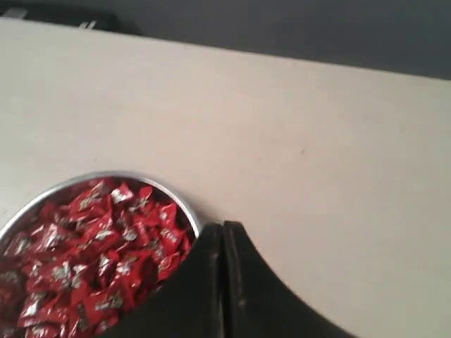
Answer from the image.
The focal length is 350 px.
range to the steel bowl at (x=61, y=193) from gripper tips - 340 millimetres
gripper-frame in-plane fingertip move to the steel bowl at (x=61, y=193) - 184 millimetres left; 112 millimetres down
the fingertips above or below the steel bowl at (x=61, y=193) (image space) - below
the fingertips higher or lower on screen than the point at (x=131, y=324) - higher
